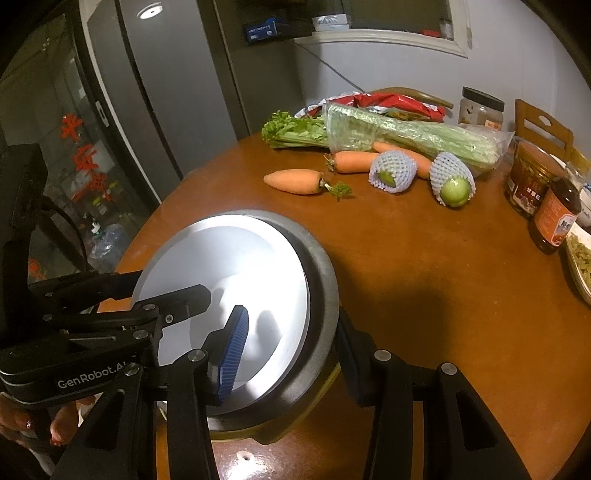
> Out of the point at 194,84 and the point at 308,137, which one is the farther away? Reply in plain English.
The farther one is the point at 194,84.
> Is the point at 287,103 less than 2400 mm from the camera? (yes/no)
Yes
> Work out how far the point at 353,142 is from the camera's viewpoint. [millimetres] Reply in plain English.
308 mm.
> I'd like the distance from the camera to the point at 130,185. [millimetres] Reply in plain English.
Its depth is about 1321 mm.
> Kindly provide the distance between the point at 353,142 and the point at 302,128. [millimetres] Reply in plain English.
That's roughly 87 mm.
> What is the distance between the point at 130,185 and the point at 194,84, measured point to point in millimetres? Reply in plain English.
Just about 1099 mm.
